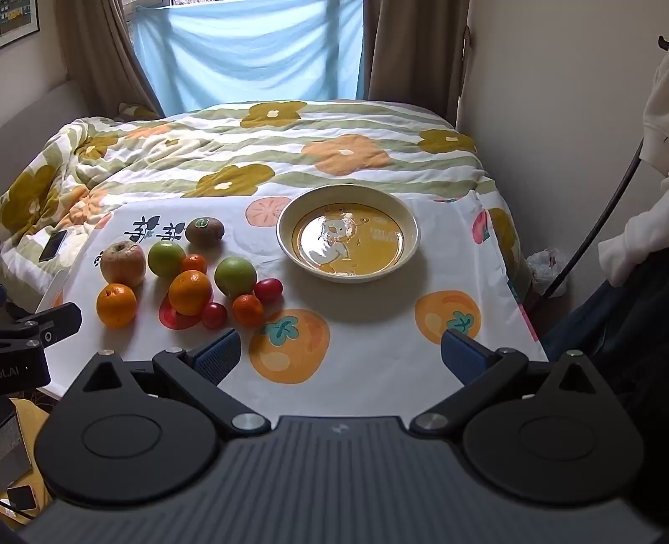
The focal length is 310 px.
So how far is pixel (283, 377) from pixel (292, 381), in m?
0.010 m

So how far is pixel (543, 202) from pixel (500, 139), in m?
0.367 m

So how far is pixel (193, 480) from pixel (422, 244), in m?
0.447 m

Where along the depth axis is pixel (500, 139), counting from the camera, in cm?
107.3 cm

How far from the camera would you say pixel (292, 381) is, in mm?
309 mm

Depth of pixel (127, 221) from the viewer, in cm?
48.6 cm

